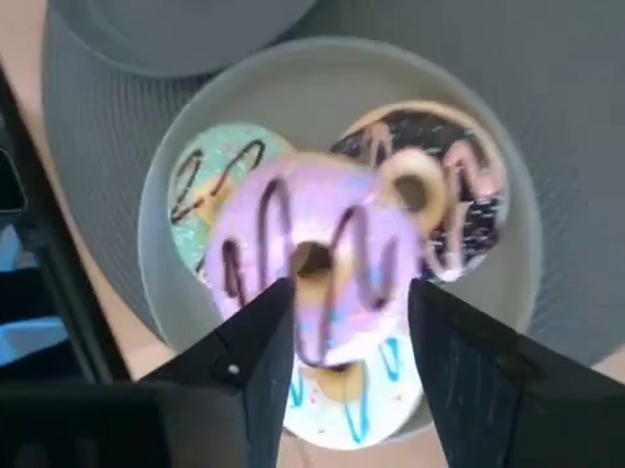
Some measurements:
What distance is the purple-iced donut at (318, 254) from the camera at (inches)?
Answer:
6.2
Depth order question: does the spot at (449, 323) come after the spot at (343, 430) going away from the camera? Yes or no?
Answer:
no
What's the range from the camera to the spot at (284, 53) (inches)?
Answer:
7.8
